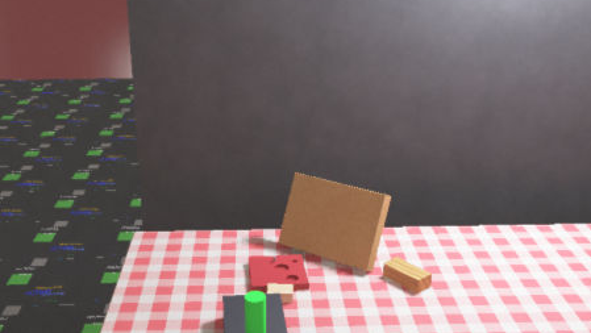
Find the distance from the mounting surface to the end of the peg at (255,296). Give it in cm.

6.5

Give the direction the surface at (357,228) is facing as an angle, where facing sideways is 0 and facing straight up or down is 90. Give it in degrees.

26

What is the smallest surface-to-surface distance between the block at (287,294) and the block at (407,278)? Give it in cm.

15.6

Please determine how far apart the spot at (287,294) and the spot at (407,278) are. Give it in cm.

19.2

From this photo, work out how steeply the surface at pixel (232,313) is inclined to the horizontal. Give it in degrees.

0

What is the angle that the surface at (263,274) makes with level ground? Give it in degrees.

0

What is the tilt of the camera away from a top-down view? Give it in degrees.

69

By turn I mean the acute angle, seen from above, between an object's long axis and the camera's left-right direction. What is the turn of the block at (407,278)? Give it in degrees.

49

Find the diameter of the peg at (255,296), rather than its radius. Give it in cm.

2.6

